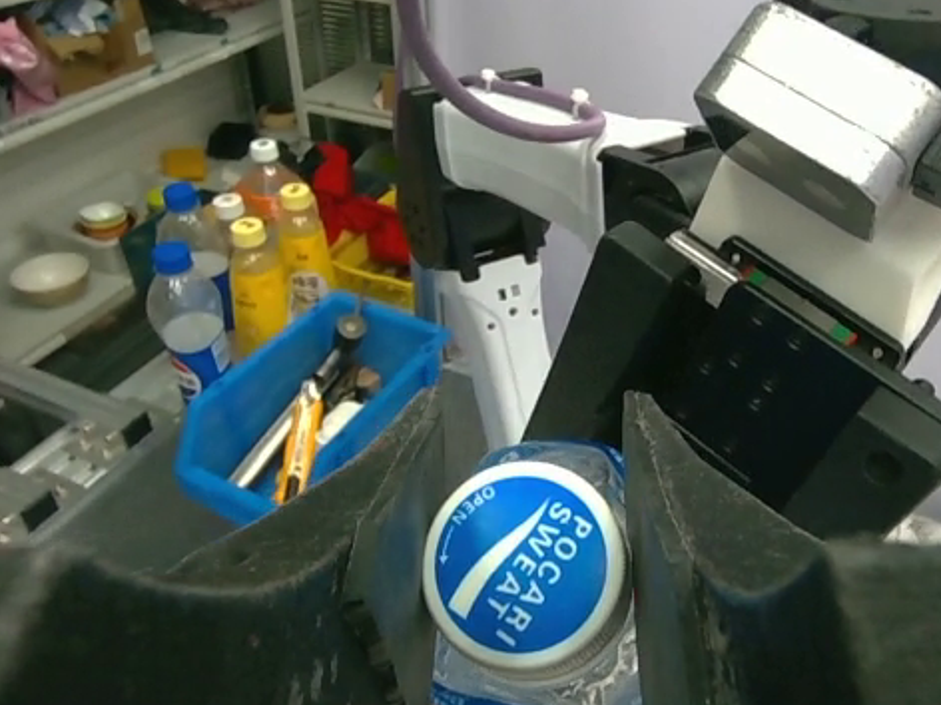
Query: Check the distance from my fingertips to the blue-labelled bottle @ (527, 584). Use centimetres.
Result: 4.6
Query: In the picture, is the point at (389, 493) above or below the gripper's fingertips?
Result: below
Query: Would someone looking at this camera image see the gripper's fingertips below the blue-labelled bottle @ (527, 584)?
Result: no
